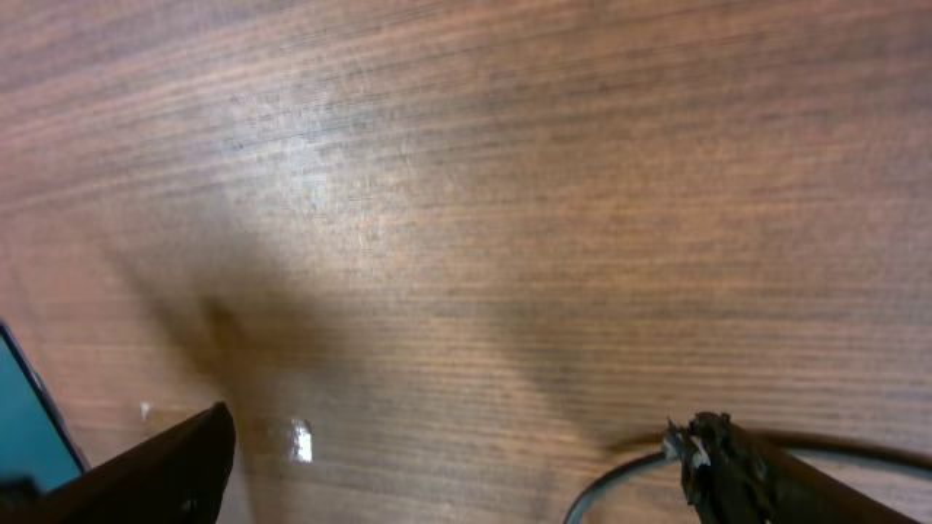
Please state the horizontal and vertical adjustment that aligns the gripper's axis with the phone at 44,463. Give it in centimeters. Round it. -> Left 14 centimeters and down 6 centimeters
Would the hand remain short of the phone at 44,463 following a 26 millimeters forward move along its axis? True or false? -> True
